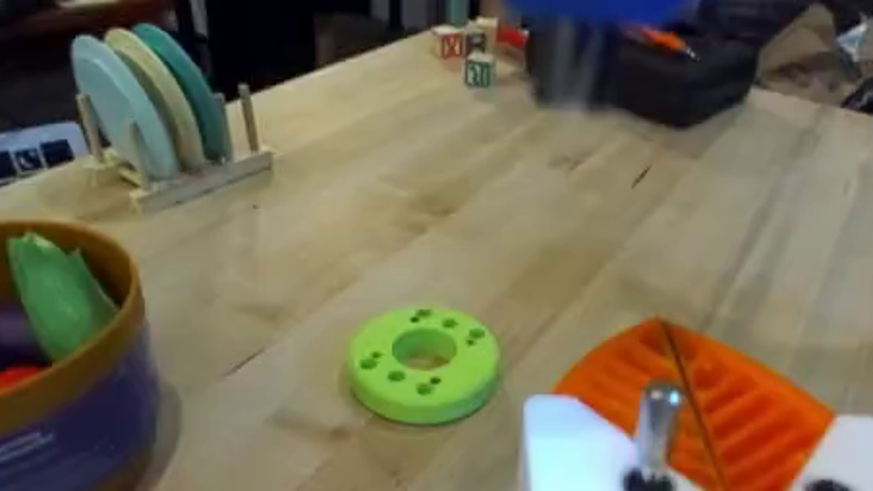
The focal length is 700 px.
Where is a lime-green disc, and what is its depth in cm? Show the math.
Pixel: (425, 350)
Endpoints: (348, 366), (499, 366)
Span in the image = 499 - 348 = 151 px
Real span ≈ 8.5 cm
Distance = focal length · real span / span in the image = 700 · 8.5 / 151 = 39.4 cm
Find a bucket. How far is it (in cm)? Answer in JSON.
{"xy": [12, 462], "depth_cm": 27.3}
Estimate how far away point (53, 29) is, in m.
1.263
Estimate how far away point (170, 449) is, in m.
0.362
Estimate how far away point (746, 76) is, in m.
0.831
